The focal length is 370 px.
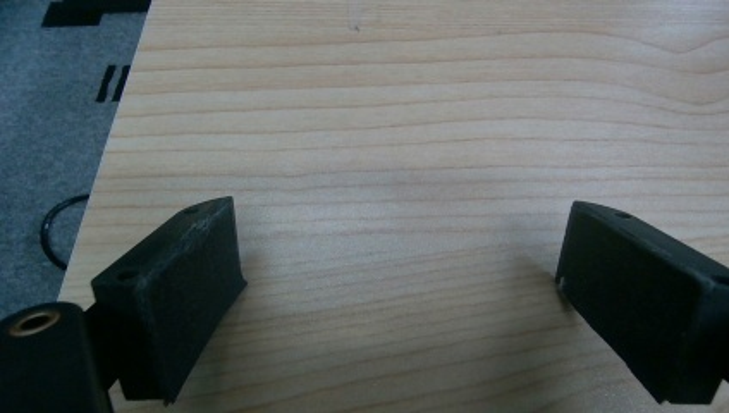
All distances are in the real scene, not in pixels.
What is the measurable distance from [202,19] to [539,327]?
154mm

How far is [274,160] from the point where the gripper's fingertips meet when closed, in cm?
4.3

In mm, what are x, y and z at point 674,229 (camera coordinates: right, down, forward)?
(90, 7, 107)

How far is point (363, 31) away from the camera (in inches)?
5.48

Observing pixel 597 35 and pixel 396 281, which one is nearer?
pixel 396 281

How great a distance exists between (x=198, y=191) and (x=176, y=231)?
0.040m

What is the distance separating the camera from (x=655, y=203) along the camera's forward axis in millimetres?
111

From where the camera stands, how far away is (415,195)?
0.111 meters

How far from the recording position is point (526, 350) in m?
0.093

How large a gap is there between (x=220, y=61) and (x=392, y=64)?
0.061 metres

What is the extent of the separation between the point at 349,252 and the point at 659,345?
69 mm

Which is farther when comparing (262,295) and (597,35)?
(597,35)

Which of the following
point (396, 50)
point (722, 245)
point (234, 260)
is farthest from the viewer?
point (396, 50)

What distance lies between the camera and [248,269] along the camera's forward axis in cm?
10.1

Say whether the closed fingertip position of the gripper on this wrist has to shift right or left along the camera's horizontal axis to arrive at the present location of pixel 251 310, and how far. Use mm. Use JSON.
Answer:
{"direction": "left", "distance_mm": 39}

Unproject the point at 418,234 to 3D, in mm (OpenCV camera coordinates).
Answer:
(15, 8, 106)

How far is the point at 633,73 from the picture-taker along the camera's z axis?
0.133 meters

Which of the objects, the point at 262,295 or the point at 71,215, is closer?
the point at 262,295

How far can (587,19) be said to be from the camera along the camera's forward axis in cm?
14.5

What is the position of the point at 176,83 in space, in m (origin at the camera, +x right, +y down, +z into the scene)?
(-0.064, -0.042, 0.127)

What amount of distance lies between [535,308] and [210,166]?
3.97 inches

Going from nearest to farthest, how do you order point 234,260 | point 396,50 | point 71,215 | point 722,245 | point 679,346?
point 679,346
point 234,260
point 722,245
point 396,50
point 71,215

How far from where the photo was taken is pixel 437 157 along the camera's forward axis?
11.7 cm

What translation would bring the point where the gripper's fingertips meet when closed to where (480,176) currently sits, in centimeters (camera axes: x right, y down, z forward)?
(2.6, -1.7, 0.0)

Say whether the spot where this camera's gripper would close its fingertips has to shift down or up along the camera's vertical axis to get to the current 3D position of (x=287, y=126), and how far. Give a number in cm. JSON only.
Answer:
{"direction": "up", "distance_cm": 3.3}

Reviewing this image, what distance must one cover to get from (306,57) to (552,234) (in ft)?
0.328

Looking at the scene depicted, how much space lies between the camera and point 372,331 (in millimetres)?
94
